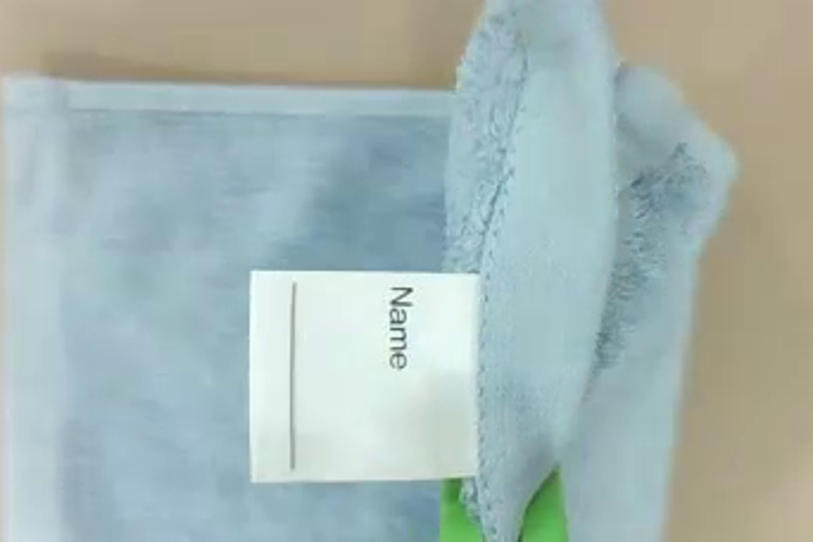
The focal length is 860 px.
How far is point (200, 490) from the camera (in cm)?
25.2
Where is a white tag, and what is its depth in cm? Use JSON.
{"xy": [364, 357], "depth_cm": 12.8}
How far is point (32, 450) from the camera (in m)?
0.24
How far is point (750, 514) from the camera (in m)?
0.28
